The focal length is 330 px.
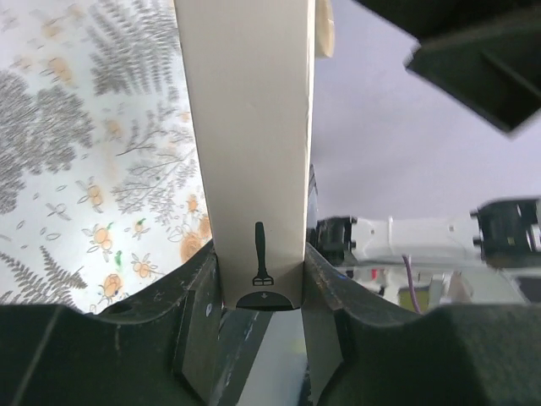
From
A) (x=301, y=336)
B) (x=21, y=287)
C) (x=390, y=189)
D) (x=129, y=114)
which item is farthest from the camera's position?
(x=390, y=189)

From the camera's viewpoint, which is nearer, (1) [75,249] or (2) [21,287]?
(2) [21,287]

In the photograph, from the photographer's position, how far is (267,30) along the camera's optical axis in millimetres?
77

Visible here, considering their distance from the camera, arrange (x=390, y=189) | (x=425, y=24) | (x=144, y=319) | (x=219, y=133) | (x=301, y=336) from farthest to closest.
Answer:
(x=390, y=189), (x=301, y=336), (x=425, y=24), (x=219, y=133), (x=144, y=319)

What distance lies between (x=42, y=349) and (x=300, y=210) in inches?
3.15

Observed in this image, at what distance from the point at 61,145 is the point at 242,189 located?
20.5cm

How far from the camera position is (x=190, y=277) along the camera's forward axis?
0.097 meters

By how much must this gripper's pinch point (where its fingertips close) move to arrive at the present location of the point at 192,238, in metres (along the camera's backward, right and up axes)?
(-0.240, -0.083, -0.020)

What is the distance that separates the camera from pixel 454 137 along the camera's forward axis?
733mm

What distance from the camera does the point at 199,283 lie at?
0.300 ft

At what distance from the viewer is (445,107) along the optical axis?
27.90 inches

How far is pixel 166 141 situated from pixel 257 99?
0.288 meters

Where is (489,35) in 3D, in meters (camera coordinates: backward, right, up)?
(-0.158, 0.109, 0.082)

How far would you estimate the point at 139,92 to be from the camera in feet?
1.040

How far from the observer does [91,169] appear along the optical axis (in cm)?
26.5

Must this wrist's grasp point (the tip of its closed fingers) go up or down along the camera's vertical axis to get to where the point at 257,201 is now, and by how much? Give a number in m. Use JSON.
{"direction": "up", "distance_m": 0.019}

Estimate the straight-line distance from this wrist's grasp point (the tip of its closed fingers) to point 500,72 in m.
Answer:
0.155

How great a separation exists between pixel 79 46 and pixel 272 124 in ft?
0.808

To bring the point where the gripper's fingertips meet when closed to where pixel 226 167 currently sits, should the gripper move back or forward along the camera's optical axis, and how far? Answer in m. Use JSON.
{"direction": "back", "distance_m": 0.053}

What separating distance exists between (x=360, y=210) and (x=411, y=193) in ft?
0.455

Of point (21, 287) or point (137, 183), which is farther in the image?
point (137, 183)

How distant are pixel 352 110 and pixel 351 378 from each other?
783 millimetres

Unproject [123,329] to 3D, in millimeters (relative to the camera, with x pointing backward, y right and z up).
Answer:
(-43, -18, -16)

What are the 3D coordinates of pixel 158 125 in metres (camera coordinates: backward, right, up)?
(-0.340, -0.108, 0.083)

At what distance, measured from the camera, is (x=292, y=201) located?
0.102 meters

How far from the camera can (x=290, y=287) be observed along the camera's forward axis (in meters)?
0.121

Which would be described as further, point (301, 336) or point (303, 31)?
point (301, 336)
